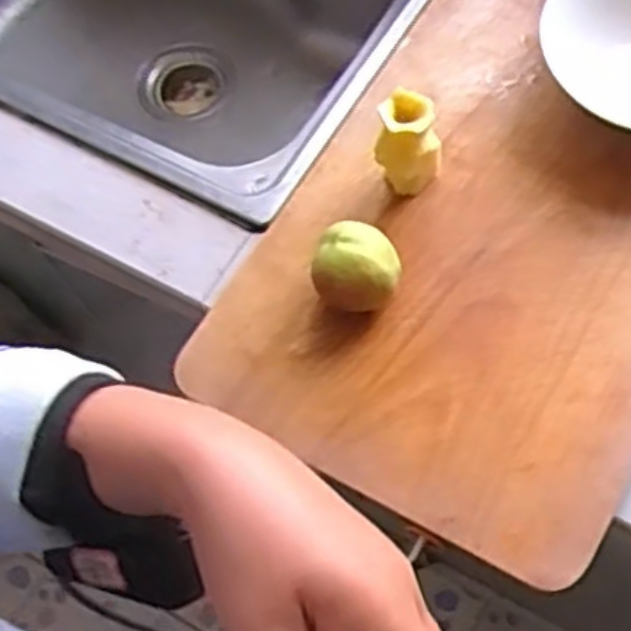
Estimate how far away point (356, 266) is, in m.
0.62
